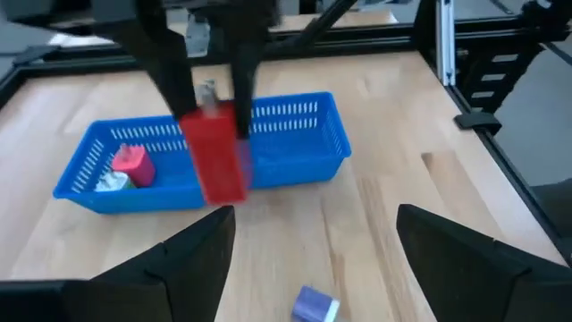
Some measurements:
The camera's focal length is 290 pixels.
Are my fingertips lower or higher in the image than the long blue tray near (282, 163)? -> lower
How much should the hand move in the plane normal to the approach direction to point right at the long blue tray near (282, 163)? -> 0.017 m to the left and 0.047 m down
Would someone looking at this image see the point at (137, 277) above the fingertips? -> no
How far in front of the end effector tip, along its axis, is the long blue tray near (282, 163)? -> 0.187 m
